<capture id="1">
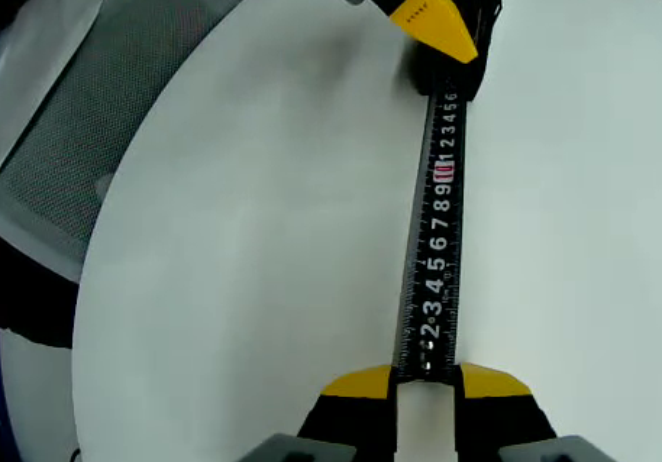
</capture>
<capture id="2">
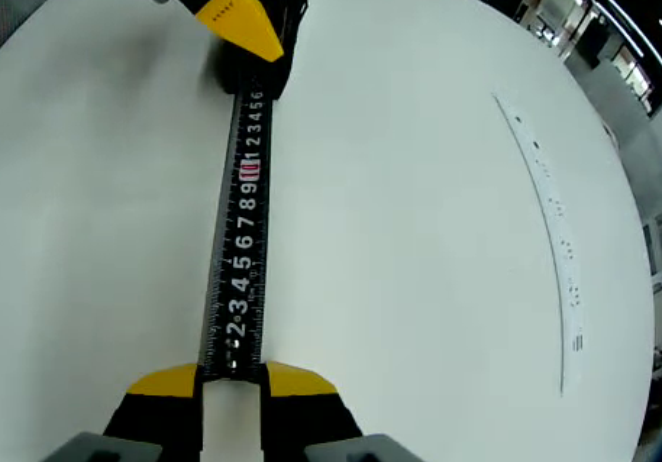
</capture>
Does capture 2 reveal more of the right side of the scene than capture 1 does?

Yes.

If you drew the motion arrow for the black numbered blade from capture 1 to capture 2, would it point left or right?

Left.

